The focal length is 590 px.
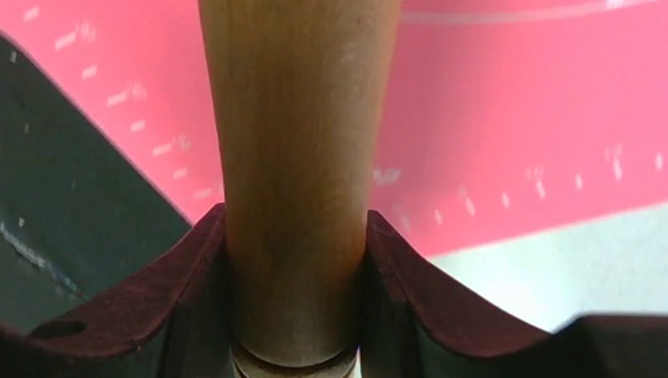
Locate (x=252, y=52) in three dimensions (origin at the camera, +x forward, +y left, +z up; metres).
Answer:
(0.087, 0.012, 0.021)

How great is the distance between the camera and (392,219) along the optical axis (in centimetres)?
17.7

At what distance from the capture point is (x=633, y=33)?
0.125m

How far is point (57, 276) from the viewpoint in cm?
21.1

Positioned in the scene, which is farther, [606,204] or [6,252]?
[6,252]

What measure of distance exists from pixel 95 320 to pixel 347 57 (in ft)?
0.166

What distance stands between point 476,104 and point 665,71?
41mm

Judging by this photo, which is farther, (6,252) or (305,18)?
(6,252)

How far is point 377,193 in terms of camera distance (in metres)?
0.168

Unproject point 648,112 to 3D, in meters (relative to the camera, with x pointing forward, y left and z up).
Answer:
(0.141, -0.074, 0.018)

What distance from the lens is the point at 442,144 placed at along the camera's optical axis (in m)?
0.153

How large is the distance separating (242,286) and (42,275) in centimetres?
12.6

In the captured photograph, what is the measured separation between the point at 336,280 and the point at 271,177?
0.028m

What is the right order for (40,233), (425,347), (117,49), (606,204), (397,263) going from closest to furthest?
(425,347)
(397,263)
(117,49)
(606,204)
(40,233)

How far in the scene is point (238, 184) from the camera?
0.107 m

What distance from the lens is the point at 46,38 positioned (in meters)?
0.136

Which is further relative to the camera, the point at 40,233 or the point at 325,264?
the point at 40,233

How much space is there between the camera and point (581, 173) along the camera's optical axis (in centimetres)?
15.7

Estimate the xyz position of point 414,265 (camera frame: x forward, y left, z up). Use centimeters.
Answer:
(10.2, -1.3, -1.3)

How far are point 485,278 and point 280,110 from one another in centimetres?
12.3

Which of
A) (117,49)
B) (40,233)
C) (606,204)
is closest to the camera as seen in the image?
(117,49)

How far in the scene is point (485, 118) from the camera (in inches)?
5.74

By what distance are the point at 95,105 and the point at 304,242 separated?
77mm
